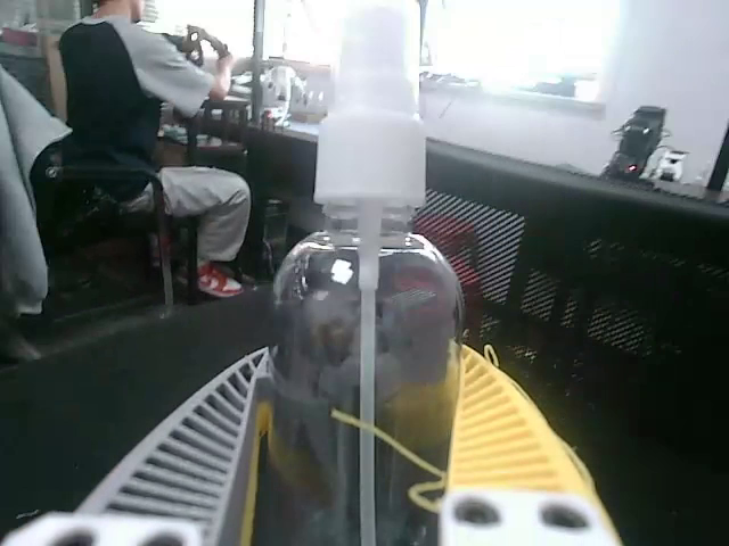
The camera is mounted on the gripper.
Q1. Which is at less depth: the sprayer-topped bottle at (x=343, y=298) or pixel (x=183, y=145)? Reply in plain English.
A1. The nearer one is the sprayer-topped bottle at (x=343, y=298).

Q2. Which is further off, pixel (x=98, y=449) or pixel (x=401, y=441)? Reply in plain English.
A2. Pixel (x=98, y=449), I'd say.

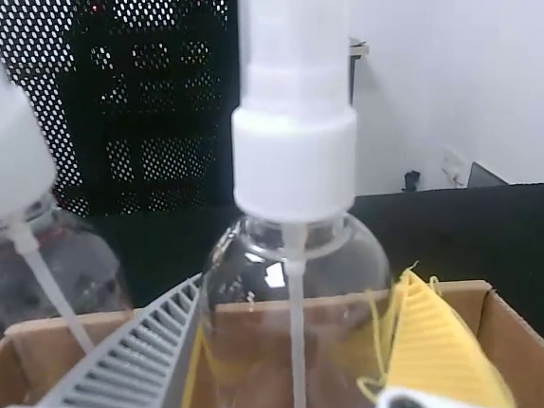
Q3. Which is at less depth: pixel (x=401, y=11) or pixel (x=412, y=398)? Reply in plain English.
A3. The nearer one is pixel (x=412, y=398).

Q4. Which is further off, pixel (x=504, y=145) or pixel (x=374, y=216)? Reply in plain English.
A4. Pixel (x=504, y=145), I'd say.

